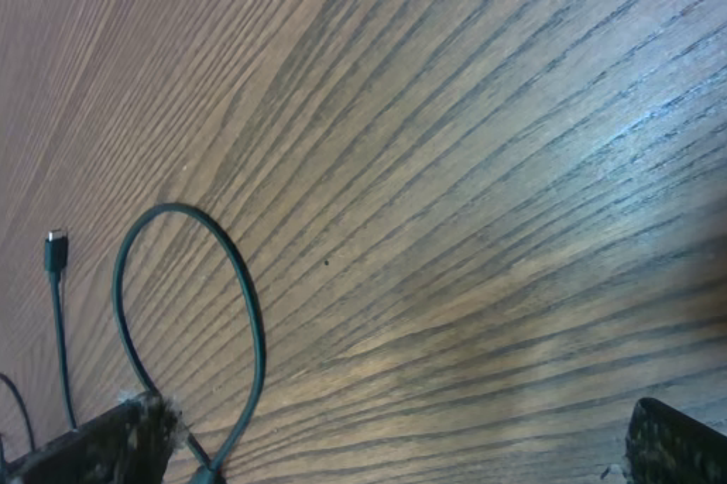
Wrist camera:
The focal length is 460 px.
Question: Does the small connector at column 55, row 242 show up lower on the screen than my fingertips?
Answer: No.

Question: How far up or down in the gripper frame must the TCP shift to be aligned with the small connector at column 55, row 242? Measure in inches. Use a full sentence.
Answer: The up/down offset of the small connector at column 55, row 242 from the tool axis, in gripper coordinates, is 1.9 inches down.

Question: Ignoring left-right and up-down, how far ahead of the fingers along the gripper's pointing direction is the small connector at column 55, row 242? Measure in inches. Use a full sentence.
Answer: Only counting the approach direction, the small connector at column 55, row 242 is forward of the fingertip plane by 8.1 inches.

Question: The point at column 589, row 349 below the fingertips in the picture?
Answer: No.

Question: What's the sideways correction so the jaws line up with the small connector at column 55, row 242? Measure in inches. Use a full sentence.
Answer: Taken left-right from the claw, the small connector at column 55, row 242 is located 9.4 inches to the left.

